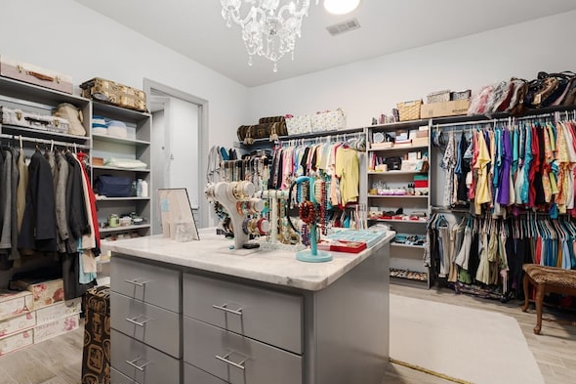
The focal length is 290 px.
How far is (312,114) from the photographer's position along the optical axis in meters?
4.29

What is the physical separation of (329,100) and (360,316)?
3.80m

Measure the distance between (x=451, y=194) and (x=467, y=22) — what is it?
1.98 meters

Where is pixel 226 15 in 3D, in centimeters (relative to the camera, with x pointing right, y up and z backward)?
(-68, 198, -324)

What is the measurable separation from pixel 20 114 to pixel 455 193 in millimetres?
4258

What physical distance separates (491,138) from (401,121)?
100 cm

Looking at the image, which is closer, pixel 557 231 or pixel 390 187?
pixel 557 231

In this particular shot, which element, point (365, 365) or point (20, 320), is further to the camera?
point (20, 320)

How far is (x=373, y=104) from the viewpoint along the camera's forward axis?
13.8ft

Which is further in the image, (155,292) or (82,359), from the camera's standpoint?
(82,359)

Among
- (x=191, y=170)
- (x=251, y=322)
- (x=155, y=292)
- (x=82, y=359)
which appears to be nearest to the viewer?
(x=251, y=322)

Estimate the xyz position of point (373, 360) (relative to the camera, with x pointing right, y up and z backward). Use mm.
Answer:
(475, -931, -1589)

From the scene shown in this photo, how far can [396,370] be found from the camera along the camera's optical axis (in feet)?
6.41

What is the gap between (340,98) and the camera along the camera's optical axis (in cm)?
446

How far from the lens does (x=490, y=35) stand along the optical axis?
136 inches

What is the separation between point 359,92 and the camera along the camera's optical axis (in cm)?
430

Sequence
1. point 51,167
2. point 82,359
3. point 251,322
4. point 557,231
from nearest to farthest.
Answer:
1. point 251,322
2. point 82,359
3. point 51,167
4. point 557,231

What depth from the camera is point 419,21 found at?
10.7ft

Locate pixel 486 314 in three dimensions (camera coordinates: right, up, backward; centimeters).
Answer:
(197, -121, -283)

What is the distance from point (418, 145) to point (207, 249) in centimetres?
311

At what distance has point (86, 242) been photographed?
2.56 meters

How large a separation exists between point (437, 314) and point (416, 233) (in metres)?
1.29

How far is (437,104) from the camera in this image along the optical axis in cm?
345
